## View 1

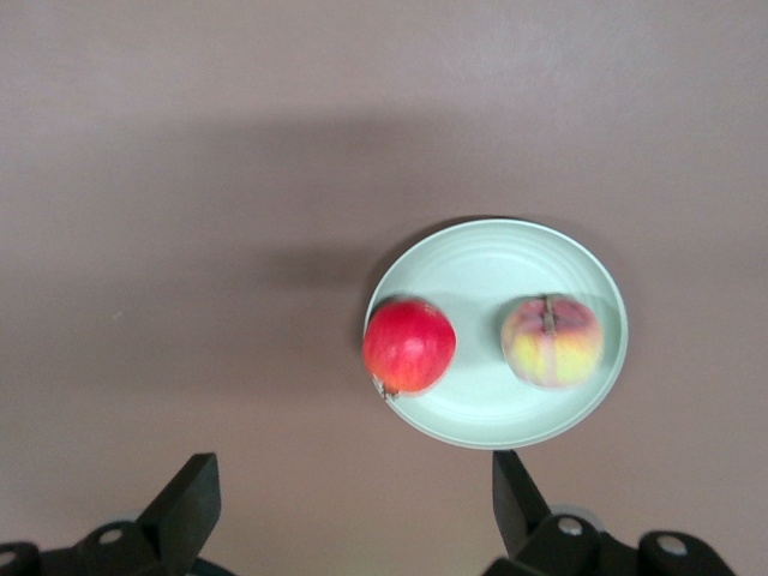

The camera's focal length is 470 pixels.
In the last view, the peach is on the right.
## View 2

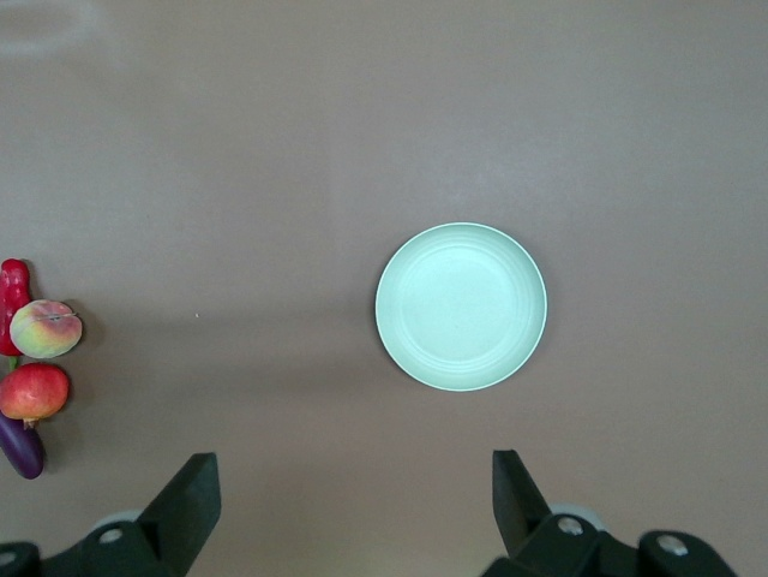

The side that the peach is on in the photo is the left.
